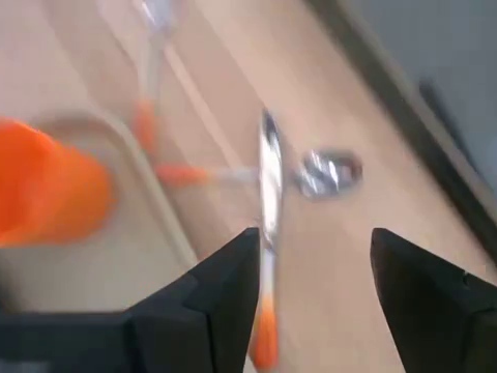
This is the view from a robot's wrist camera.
### Going 0.45 m along the direction the fingers point: short of the knife at pixel (269, 177) still?
A: Yes
B: No
B: No

### How big is the gap between the gripper tips and the spoon at pixel (328, 172)?
A: 0.22 m
B: 0.69 m
C: 0.39 m
D: 1.23 m
A: 0.22 m

### My fingers vs the knife at pixel (269, 177): how far apart, left to right?
A: left by 0.03 m
B: right by 0.03 m
A: left by 0.03 m

